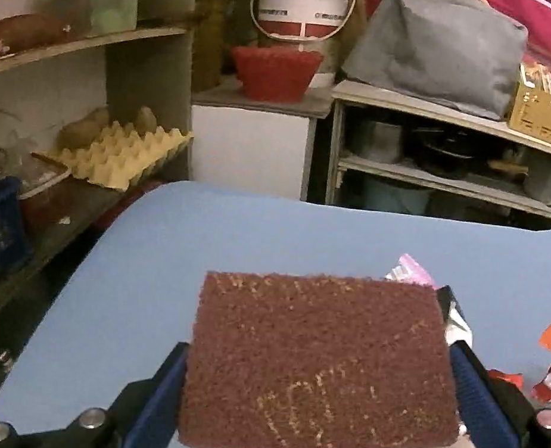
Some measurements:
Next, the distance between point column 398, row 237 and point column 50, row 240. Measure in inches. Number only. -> 21.1
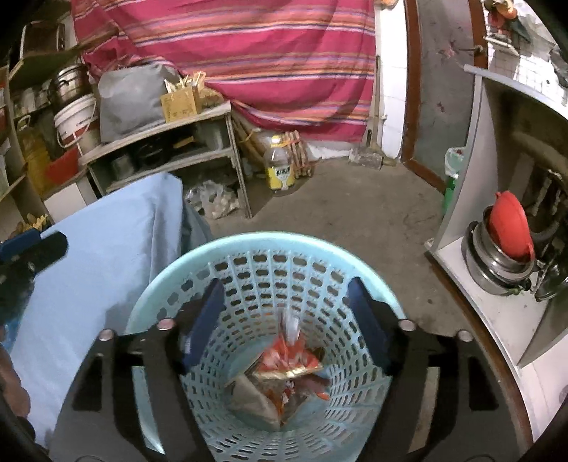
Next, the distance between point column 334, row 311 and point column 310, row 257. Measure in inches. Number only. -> 3.1
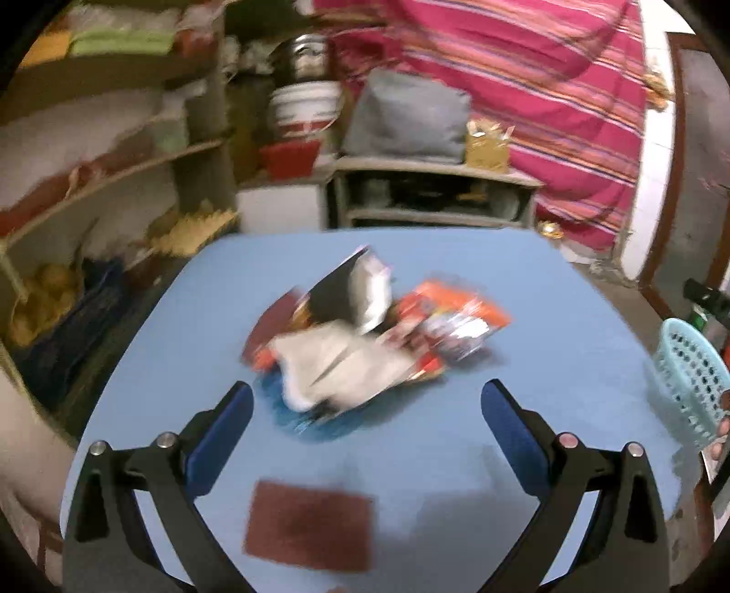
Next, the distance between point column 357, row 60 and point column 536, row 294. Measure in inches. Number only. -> 50.0
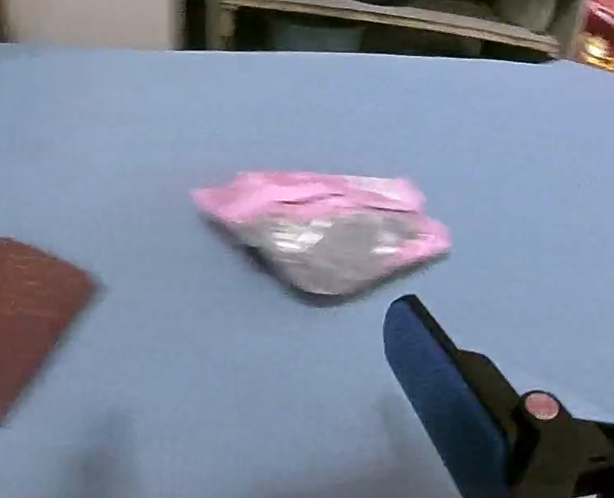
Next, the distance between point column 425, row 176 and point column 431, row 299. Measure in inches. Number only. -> 3.6
